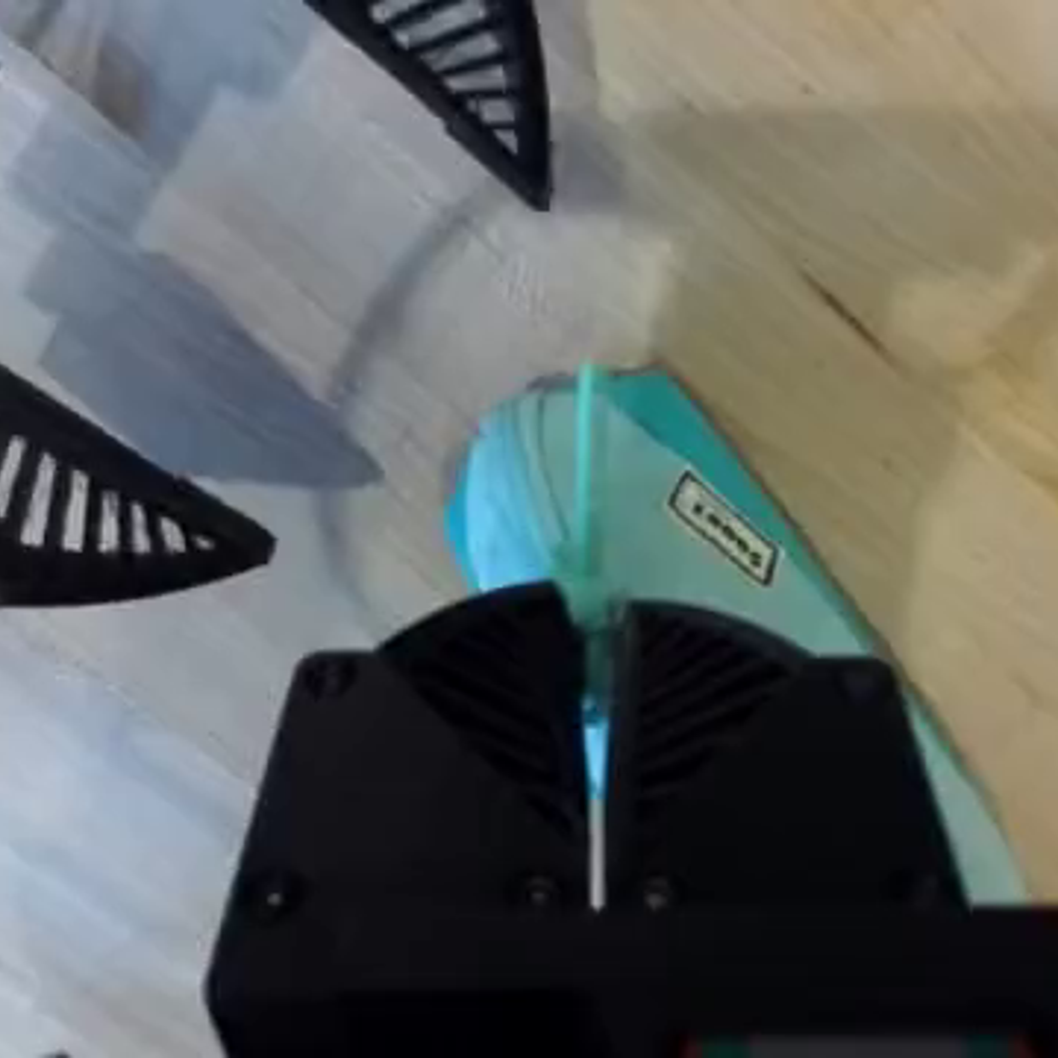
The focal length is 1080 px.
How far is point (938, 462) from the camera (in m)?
0.301
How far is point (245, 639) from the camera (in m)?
0.324
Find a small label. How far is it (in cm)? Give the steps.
Location: (700, 509)
Opposite edges: (675, 488), (773, 572)
Size in pixels = √((773 - 675)² + (572 - 488)²) = 129 px
True size ≈ 3.1 cm
Distance = focal length × true size / size in pixels = 1080 × 3.1 / 129 = 26.0 cm
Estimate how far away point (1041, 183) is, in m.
0.280
